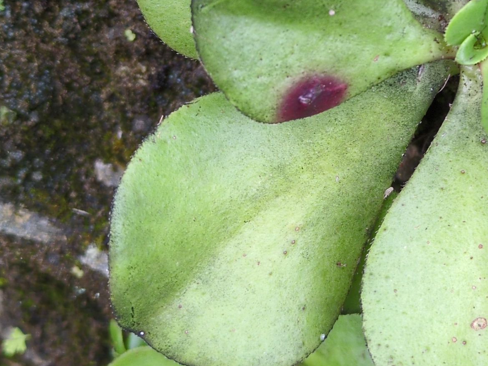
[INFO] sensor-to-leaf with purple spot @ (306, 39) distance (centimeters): 20.2
